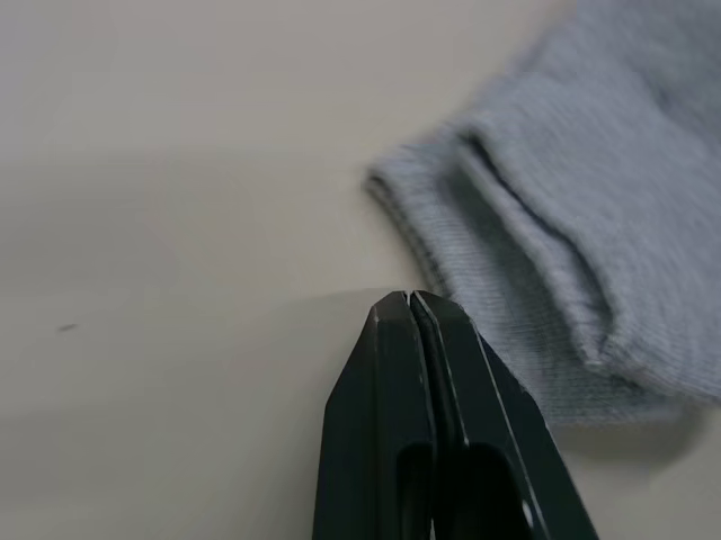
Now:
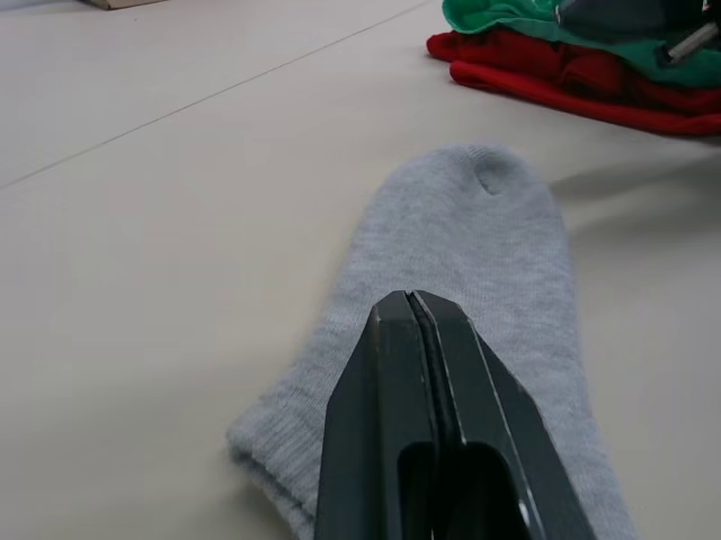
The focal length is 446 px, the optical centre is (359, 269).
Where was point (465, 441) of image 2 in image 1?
on the gripper
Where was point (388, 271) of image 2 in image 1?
[558, 103]
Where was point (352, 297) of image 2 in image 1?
[526, 130]
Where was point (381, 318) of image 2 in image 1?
on the gripper
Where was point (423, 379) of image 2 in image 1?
on the gripper
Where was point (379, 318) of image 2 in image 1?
on the gripper
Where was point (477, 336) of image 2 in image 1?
on the gripper
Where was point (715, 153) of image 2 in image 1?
out of view
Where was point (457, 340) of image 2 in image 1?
on the gripper
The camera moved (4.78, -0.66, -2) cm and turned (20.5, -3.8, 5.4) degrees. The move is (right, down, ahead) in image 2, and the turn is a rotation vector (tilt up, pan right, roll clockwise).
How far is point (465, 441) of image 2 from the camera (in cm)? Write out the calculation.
In image 1: it moves with the camera, so can't triangulate
Estimated depth: about 5.6 cm
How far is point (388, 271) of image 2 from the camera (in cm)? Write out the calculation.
In image 1: (558, 103)
Lens distortion: small
With the camera's turn undone = (558, 103) rotated by (-20.5, 3.8, -5.4) degrees = (570, 249)
Shift in x = 570 - 388 = 182 px
Pixels from centre = 570 - 359 = 211 px
Depth = (focal length * move right - pixels from centre * move ahead) / shift = (446 * 4.78 - 211 * (-2)) / 182 = (2131.88 - (-422)) / 182 = 2553.88 / 182 = 14.0 cm
